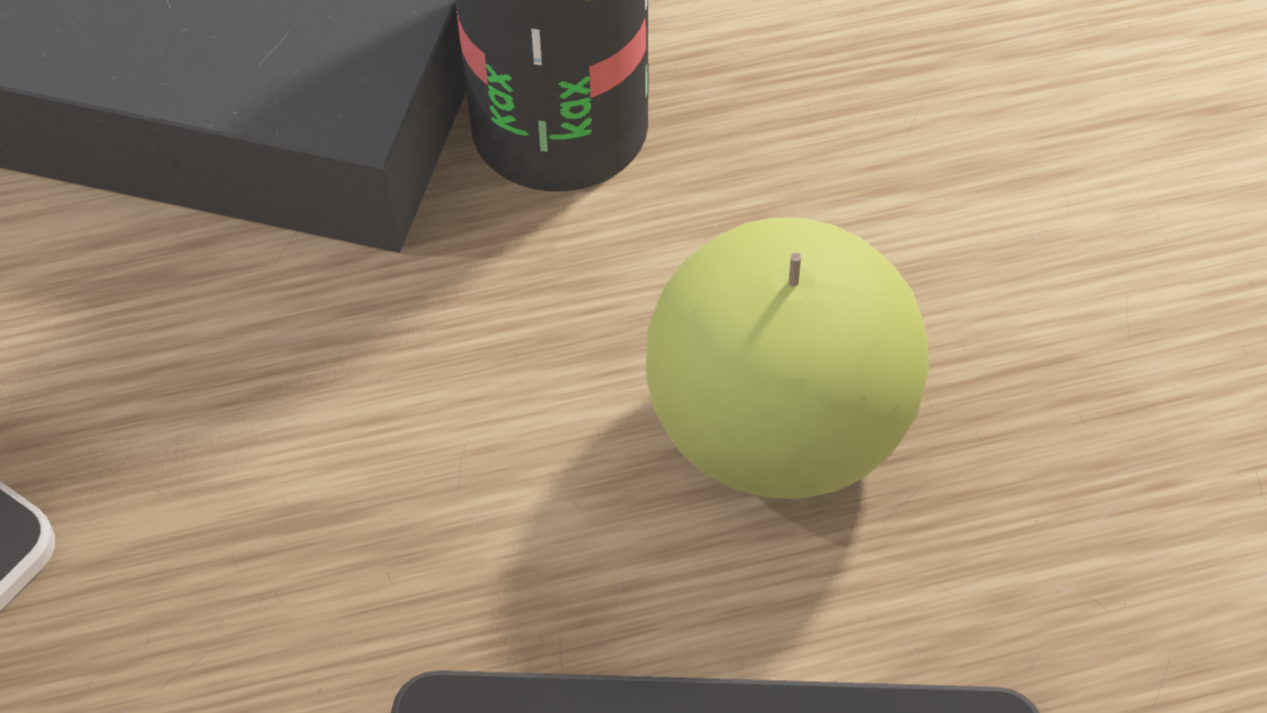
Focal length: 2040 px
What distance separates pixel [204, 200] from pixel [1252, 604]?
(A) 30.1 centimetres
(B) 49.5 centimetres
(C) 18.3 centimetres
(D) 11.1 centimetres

A

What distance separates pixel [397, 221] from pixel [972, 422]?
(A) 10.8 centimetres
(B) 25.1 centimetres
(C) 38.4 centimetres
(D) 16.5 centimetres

D

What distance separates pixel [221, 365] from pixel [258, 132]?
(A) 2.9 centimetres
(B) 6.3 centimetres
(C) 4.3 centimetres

B

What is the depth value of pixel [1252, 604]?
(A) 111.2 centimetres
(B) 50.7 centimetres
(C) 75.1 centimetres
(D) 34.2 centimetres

B

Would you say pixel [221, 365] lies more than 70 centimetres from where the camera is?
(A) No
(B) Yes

A

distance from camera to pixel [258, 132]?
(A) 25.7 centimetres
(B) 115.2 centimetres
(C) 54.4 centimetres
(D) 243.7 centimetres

C

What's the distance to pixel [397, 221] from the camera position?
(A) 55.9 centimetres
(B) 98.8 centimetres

A

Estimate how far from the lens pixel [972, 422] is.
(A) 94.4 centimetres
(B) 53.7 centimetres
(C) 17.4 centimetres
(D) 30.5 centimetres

B

